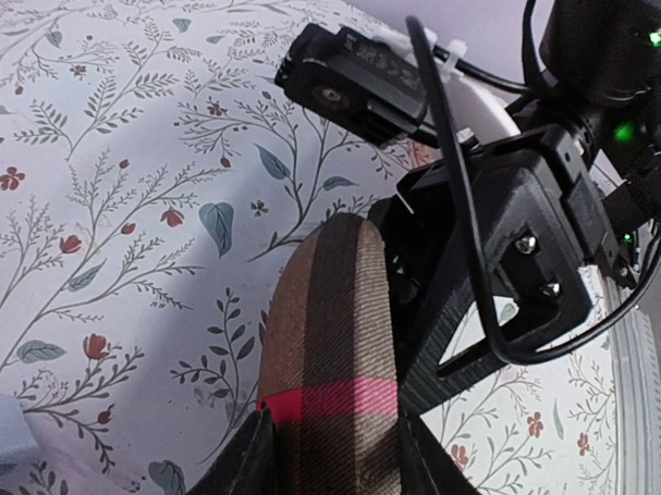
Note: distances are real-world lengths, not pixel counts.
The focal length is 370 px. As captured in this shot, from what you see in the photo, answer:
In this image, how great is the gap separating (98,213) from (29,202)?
41mm

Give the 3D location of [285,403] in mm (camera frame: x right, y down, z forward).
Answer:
(-12, 41, 92)

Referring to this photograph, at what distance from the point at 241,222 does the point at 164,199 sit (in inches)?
1.73

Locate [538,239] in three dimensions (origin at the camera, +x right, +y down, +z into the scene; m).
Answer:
(0.065, -0.002, 0.103)

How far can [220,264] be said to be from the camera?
0.180m

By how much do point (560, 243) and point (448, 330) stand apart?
0.158 feet

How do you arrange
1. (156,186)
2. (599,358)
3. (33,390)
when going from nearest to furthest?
1. (33,390)
2. (156,186)
3. (599,358)

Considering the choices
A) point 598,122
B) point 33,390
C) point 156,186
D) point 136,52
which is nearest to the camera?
point 33,390

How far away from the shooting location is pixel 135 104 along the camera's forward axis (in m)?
0.211

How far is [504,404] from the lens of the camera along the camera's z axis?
202 mm

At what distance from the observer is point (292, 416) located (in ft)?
0.291

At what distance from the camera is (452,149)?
0.266 ft

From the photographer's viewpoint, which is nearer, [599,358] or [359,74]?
[359,74]

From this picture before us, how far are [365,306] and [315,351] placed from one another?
0.72 inches

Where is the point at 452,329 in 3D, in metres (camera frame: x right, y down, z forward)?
(0.036, 0.024, 0.105)

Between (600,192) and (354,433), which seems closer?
(354,433)

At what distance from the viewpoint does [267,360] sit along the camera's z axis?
10.9cm

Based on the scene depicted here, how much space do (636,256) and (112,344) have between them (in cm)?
61.9

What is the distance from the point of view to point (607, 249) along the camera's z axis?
0.112m

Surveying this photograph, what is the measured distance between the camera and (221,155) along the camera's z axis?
0.711ft

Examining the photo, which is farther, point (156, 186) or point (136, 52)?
point (136, 52)

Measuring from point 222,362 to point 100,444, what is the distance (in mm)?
65

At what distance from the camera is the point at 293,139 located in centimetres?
25.0
